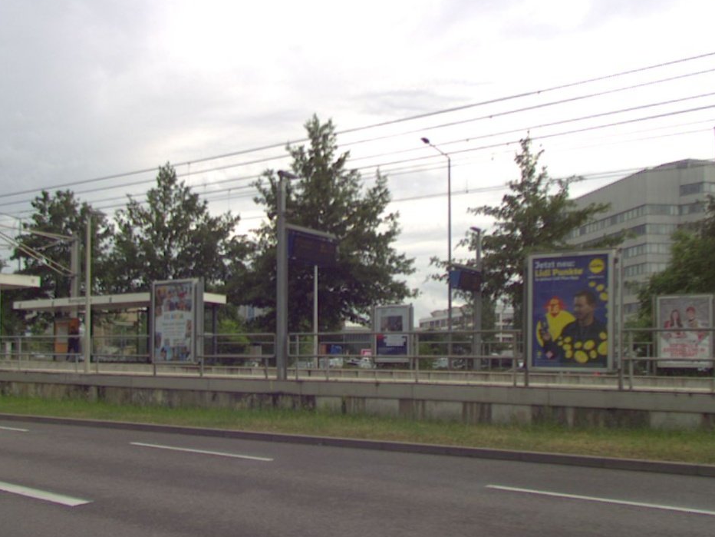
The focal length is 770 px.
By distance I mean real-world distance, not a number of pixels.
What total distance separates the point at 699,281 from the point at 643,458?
29151 millimetres

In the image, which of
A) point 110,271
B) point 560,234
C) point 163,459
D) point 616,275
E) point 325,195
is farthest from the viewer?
point 110,271

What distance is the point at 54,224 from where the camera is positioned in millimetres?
53321

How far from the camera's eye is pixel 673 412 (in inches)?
453

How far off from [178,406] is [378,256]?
25.5 m

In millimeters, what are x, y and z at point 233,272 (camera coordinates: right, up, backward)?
(-8363, -258, -51088)

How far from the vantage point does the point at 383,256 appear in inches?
1604

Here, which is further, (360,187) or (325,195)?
(360,187)

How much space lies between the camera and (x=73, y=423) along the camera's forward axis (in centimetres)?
1436

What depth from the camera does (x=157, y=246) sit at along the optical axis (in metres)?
45.9

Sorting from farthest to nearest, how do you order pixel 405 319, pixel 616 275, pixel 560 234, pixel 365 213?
pixel 365 213
pixel 560 234
pixel 405 319
pixel 616 275

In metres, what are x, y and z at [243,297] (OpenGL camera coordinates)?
(-6.24, -1.53, -41.21)

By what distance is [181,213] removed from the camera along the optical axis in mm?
48875

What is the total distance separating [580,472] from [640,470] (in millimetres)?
668

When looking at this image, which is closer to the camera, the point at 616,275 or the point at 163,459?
the point at 163,459

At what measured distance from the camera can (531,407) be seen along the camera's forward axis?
12535mm

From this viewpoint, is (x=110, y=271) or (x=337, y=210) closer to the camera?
(x=337, y=210)

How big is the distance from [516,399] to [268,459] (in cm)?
453

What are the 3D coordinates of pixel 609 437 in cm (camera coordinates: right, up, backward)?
(355, -235, -1121)

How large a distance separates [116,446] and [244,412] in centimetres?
364

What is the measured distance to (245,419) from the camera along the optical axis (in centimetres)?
1403

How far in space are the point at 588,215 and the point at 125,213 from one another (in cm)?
2800

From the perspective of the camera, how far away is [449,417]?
13.2 m
